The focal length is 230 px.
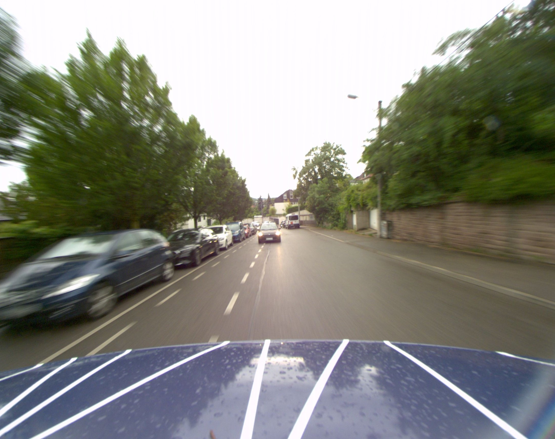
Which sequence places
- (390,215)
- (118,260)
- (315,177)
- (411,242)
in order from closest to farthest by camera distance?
(118,260)
(411,242)
(390,215)
(315,177)

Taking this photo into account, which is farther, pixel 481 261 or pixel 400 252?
pixel 400 252

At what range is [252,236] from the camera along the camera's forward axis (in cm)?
2645

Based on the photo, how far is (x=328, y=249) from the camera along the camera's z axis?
1210 centimetres

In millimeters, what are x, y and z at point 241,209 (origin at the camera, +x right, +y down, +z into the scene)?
(-5603, -1466, 35250)

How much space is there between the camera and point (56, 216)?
1123cm

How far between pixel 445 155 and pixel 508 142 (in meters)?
3.06

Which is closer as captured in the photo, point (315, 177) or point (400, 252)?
point (400, 252)

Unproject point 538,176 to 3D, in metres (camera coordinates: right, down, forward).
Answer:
(6.90, -1.14, 6.46)

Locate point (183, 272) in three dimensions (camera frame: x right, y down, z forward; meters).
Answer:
(-3.47, 1.96, 8.34)

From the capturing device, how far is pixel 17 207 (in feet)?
40.7

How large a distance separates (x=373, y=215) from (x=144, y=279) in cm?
2000

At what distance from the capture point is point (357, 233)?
66.0 feet

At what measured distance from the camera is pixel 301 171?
35.4 m

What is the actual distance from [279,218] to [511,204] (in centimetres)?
6544

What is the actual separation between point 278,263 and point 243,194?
671 inches

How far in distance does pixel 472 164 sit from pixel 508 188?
443 cm

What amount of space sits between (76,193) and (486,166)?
13.2 metres

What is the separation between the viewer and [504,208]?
724 cm

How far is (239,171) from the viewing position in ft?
84.3

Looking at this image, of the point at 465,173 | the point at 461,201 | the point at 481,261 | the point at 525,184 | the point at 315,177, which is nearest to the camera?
the point at 525,184

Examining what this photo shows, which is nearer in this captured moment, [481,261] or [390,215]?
[481,261]

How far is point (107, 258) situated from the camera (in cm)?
443
